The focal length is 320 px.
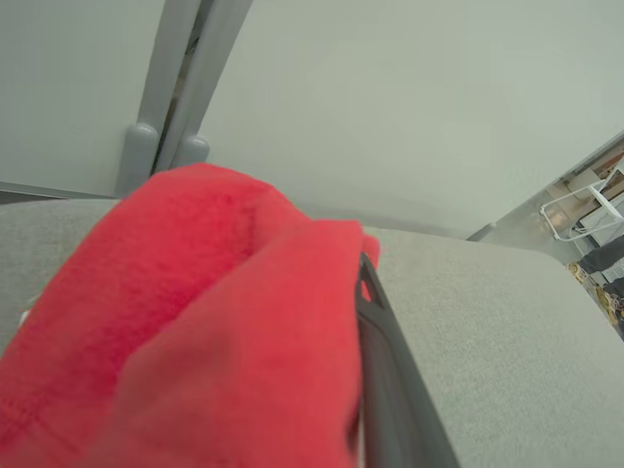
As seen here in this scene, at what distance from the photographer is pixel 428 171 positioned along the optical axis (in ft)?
2.270

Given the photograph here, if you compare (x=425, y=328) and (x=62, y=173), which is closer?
(x=425, y=328)

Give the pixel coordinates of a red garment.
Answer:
(199, 311)

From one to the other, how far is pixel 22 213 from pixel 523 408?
0.453 meters

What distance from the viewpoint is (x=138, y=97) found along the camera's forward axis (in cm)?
41.6

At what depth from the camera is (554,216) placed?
8.314 feet

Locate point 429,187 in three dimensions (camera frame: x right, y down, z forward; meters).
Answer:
(0.284, -0.111, 0.745)

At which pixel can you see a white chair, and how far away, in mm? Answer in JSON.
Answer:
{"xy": [610, 201], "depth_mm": 2194}

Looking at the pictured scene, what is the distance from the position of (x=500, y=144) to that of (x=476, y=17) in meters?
0.330

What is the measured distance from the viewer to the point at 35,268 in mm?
189

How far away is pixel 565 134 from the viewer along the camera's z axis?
70.2cm

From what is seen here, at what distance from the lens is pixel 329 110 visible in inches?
19.84

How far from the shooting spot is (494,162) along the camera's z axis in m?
0.727

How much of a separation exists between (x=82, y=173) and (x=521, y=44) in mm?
710

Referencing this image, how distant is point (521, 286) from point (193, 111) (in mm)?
567

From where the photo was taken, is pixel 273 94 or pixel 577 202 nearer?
pixel 273 94

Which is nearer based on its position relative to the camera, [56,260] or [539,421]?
[56,260]

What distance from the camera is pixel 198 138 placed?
484 millimetres

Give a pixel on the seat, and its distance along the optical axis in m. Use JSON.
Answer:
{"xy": [506, 338], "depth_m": 0.361}

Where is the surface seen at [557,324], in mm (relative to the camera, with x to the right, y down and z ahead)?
(391, 145, 473)
